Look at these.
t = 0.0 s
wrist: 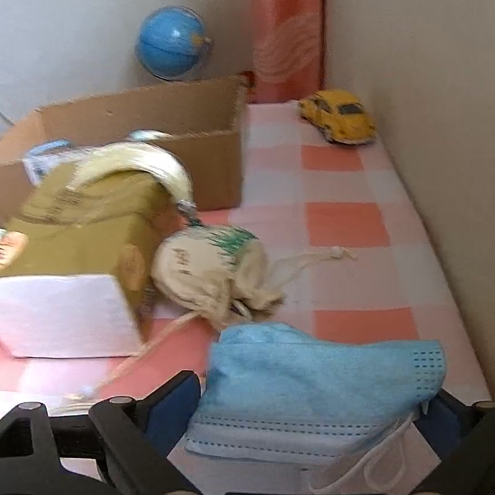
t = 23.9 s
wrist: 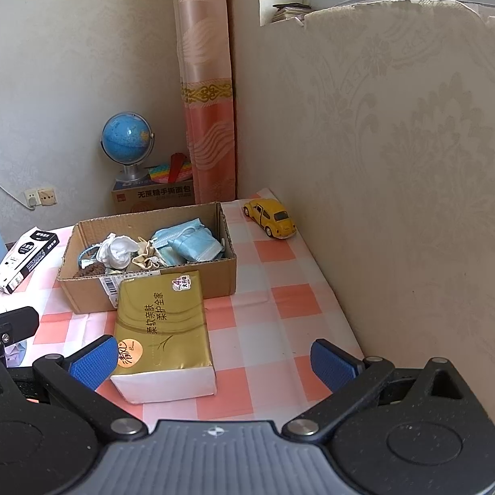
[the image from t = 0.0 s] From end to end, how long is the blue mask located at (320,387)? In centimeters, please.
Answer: 6.3
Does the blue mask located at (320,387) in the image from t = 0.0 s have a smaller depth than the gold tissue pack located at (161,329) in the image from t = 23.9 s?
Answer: yes
